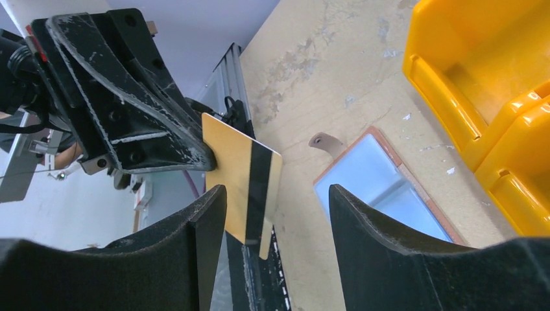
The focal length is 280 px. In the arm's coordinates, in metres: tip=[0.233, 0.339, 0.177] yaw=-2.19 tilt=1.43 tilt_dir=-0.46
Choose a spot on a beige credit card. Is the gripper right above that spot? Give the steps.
Beige credit card: pixel (247, 171)
Spot straight below the gripper: (277, 188)
Error right in the picture ≈ -0.005 m
Error up in the picture ≈ 0.007 m
Picture right, in the arm's axes = (cos(yaw), sin(yaw)) = (cos(-2.19), sin(-2.19)) = (-0.580, -0.814)
Picture up, in the arm's axes = (-sin(yaw), cos(yaw)) = (0.814, -0.580)
Move = error right × picture right + error up × picture up = -0.005 × (-0.580, -0.814) + 0.007 × (0.814, -0.580) = (0.009, 0.000) m
New position = tip + move = (0.233, 0.339) + (0.009, 0.000) = (0.242, 0.339) m
Length of the move = √(0.009² + 0.000²) = 0.009 m
Lined up (within 0.02 m)? 0.009 < 0.02, so yes
